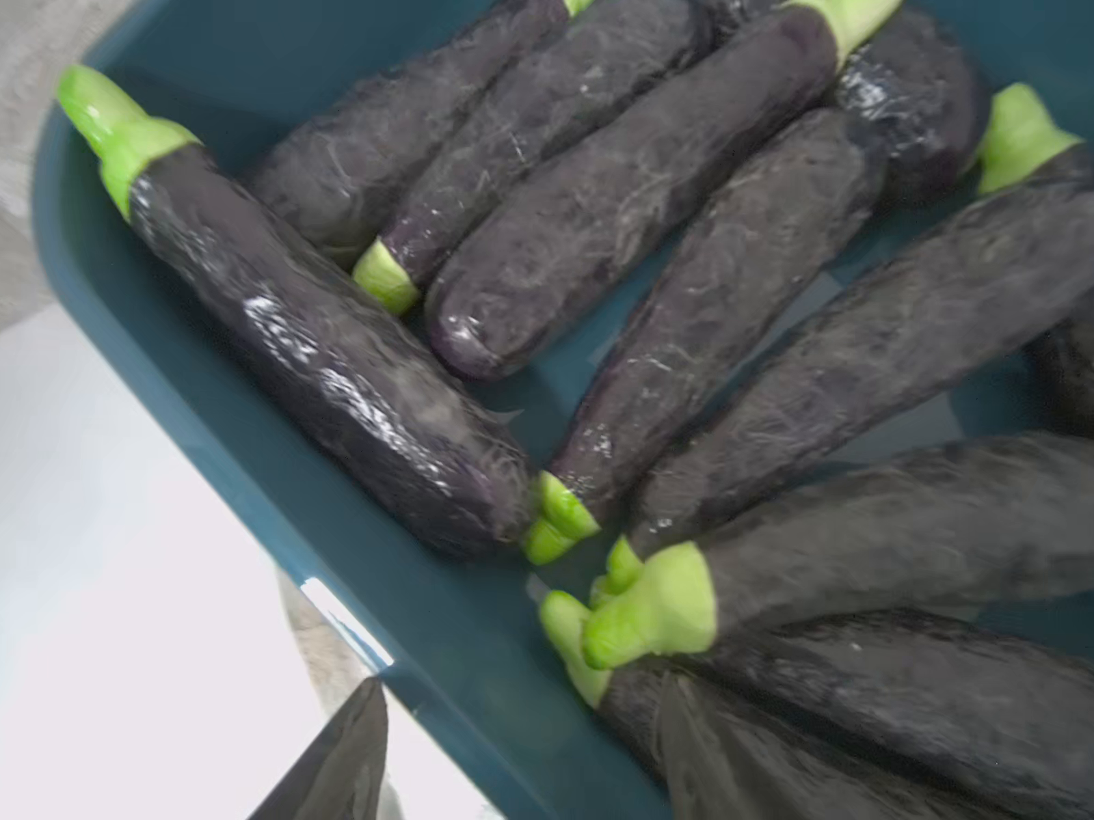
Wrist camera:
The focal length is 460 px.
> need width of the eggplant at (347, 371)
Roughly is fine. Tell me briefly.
It's about 31 mm across.
